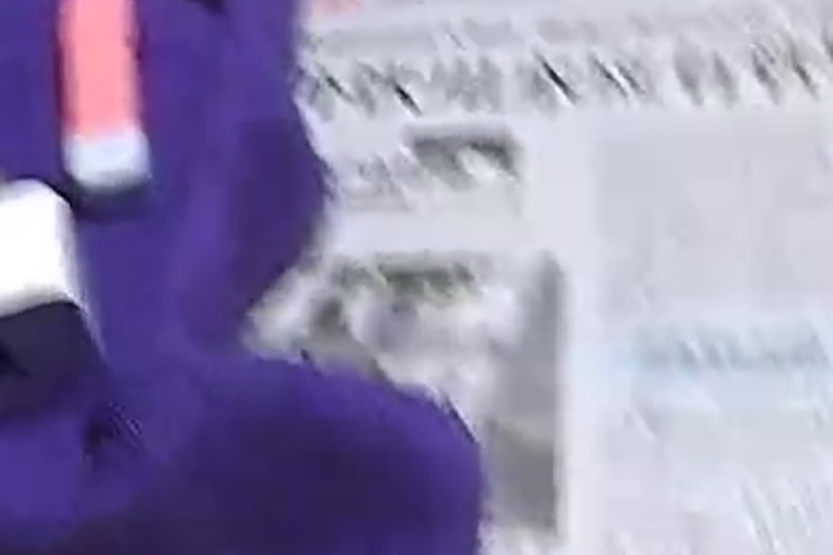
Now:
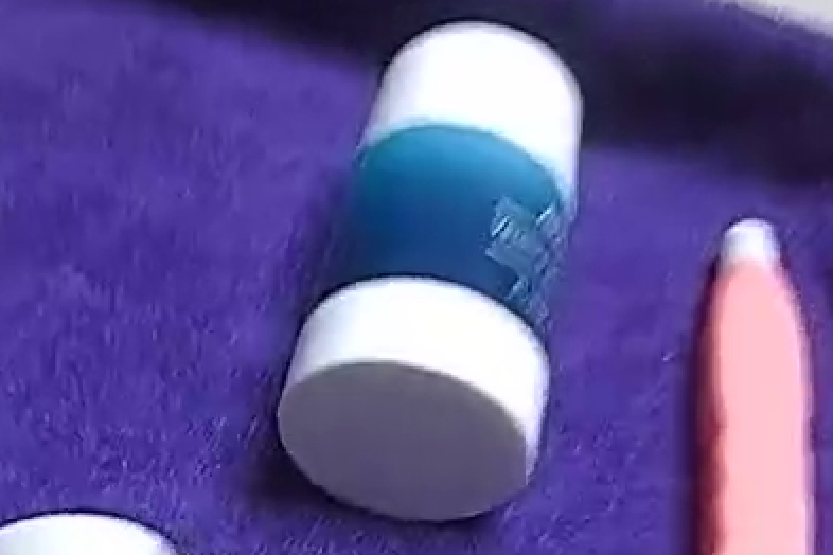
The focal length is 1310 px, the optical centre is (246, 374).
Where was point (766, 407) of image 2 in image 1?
[96, 39]
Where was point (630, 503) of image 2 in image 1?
[33, 132]
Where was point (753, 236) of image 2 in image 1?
out of view
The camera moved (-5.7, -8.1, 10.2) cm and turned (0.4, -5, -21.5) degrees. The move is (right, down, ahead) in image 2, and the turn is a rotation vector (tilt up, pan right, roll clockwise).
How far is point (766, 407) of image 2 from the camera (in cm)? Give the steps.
Same point in image 1: (96, 39)
Lens distortion: too large to triangulate
Depth by eye ≈ 18.5 cm
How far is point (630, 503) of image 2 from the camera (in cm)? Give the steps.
Same point in image 1: (33, 132)
Lens distortion: too large to triangulate
Depth by eye ≈ 18.8 cm
